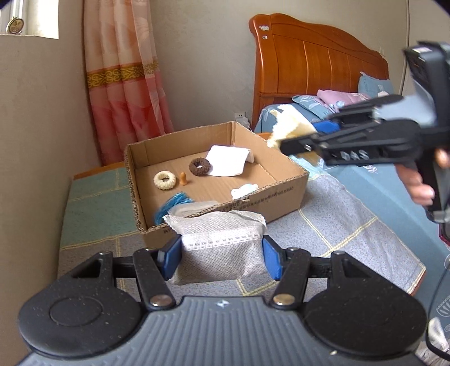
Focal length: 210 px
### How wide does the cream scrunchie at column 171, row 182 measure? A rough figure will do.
That'd be about 42 mm.

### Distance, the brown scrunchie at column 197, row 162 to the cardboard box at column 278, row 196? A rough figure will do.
About 193 mm apart.

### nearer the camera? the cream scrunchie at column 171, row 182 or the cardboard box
The cardboard box is closer to the camera.

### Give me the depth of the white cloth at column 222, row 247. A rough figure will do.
The depth is 138 mm.

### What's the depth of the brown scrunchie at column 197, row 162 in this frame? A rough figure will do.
420 mm, roughly.

